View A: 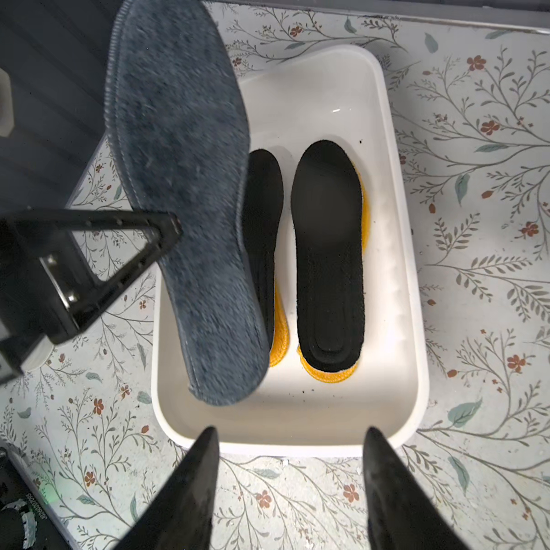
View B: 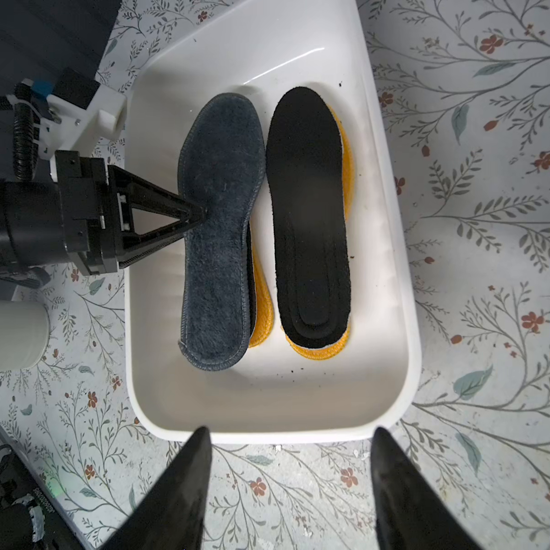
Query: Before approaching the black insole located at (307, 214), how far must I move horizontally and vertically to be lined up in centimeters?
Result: Right 1.0 cm, up 0.6 cm.
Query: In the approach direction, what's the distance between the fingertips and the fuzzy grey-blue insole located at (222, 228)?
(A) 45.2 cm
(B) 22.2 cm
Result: B
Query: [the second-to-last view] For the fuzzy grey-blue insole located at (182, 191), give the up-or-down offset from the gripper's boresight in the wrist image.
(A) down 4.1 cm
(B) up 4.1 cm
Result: B
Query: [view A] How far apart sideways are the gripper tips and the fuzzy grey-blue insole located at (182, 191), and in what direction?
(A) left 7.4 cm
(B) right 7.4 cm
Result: A
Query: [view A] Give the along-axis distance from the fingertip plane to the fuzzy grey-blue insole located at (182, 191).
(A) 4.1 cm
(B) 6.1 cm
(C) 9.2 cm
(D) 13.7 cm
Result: D
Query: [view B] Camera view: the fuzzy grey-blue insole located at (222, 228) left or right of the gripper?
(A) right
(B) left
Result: B
